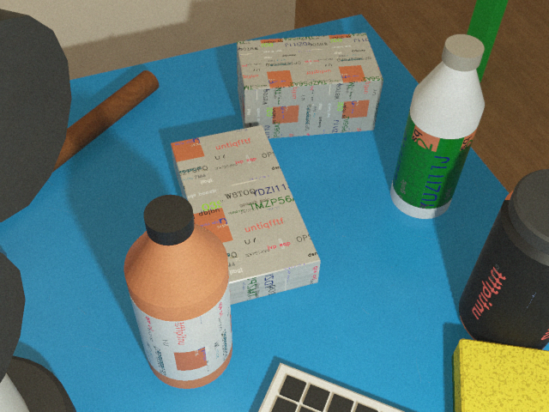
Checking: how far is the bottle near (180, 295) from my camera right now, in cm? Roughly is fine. 42 cm
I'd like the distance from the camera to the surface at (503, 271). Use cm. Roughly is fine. 47 cm
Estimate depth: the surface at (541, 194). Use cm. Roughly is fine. 45 cm
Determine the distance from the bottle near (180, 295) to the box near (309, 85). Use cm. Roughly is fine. 30 cm
